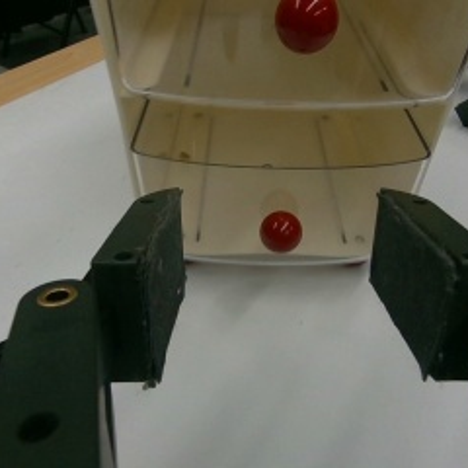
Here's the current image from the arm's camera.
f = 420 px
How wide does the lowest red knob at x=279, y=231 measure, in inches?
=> around 0.7 in
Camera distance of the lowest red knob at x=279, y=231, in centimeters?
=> around 17.5 cm
